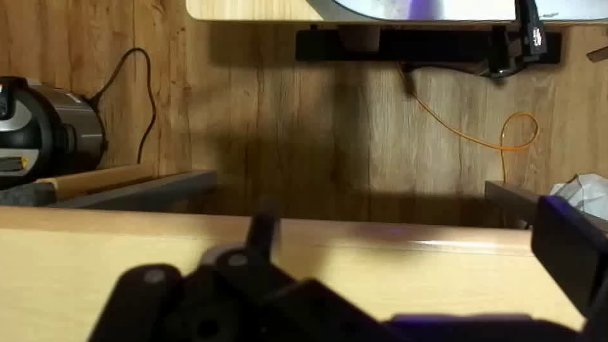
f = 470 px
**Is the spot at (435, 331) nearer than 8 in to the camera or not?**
Yes

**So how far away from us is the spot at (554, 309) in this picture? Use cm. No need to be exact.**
Roughly 53 cm

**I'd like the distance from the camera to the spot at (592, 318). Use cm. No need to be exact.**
Roughly 9 cm

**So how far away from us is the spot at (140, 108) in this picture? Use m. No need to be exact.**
Roughly 1.41 m

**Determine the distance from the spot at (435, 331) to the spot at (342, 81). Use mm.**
Roughly 1261 mm

